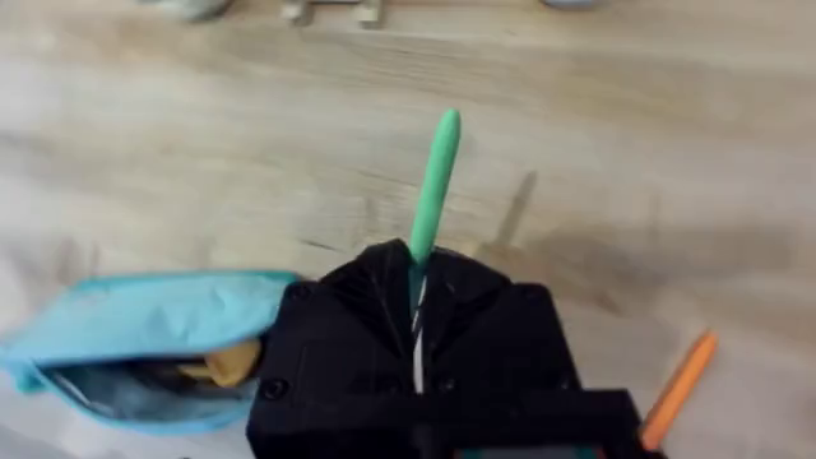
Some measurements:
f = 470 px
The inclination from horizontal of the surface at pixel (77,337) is 36 deg.
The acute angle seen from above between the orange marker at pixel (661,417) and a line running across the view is 58 deg.
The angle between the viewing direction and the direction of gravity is 15 deg.
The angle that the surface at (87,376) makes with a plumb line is 12 deg.
